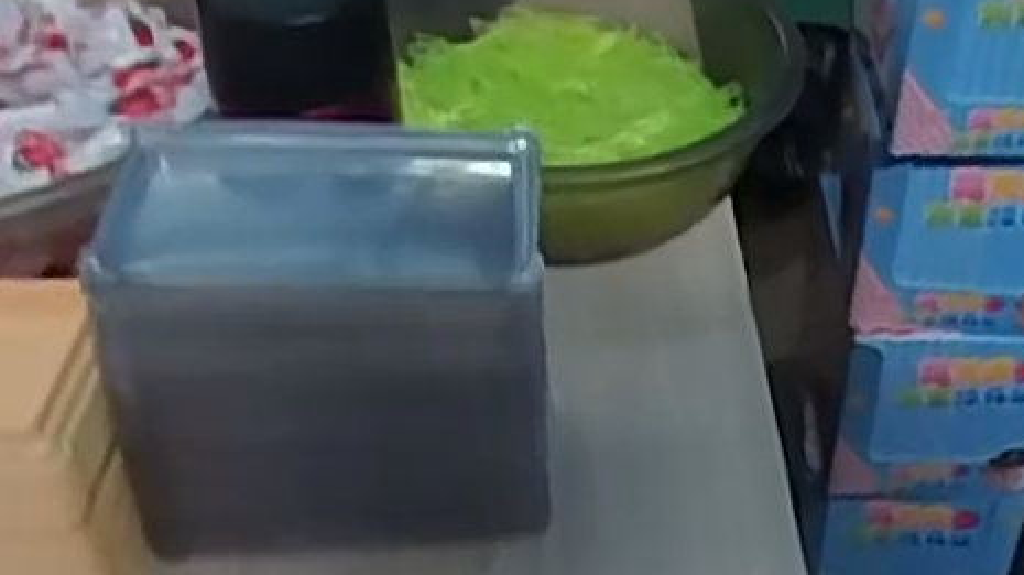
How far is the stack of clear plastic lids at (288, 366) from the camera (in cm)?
48.8
